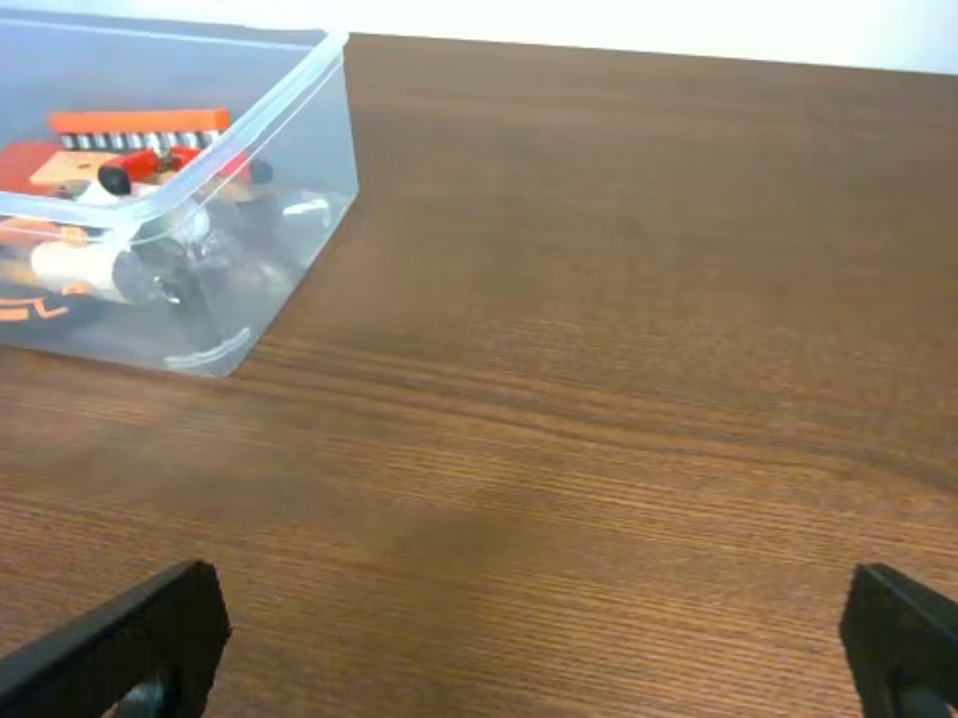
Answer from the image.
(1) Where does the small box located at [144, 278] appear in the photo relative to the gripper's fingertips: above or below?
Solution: The small box located at [144, 278] appears above the gripper's fingertips in the photo.
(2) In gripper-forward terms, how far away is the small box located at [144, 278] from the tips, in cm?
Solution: Roughly 17.3cm ahead of the tips.
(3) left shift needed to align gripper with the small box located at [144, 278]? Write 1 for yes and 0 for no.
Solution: 1
